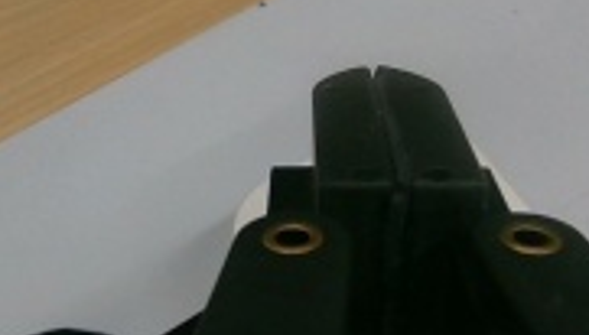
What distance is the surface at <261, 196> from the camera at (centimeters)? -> 17.2 cm
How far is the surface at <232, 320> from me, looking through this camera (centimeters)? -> 6.5 cm
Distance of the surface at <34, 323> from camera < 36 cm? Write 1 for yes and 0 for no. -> 1
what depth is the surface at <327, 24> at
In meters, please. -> 0.247 m
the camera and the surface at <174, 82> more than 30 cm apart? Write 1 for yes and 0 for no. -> 0
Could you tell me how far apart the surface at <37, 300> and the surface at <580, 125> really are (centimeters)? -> 17.1 cm
